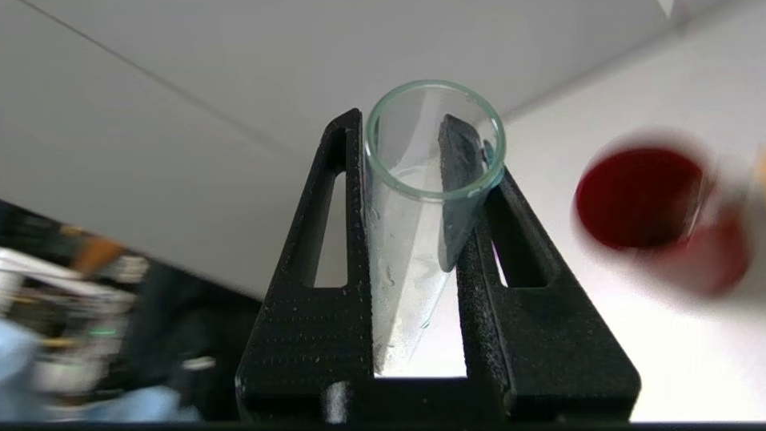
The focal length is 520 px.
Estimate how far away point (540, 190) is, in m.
0.471
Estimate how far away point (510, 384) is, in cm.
6.6
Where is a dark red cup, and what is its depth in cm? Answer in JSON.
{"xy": [656, 211], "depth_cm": 36.2}
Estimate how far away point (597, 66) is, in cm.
47.3
